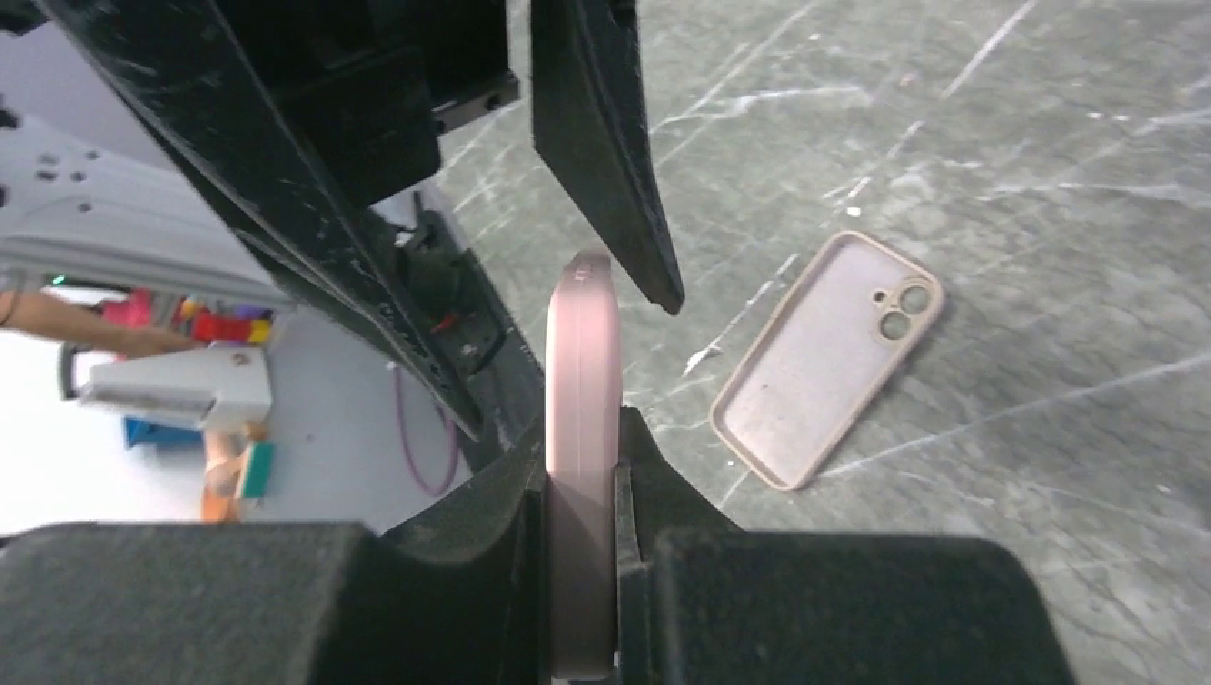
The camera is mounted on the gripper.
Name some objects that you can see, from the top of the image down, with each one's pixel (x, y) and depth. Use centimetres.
- white plastic device: [212, 388], 81.8 cm
- green block: [257, 468], 83.9 cm

